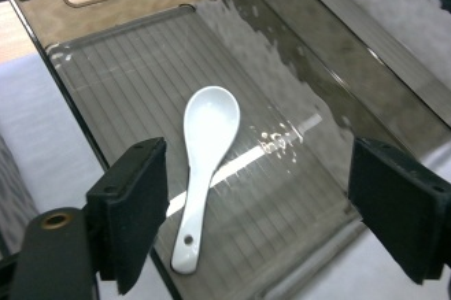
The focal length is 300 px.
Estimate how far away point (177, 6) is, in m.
0.298
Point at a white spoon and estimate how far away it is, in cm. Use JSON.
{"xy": [213, 111], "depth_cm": 23.1}
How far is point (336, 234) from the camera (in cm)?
22.6
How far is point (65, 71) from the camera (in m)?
0.246
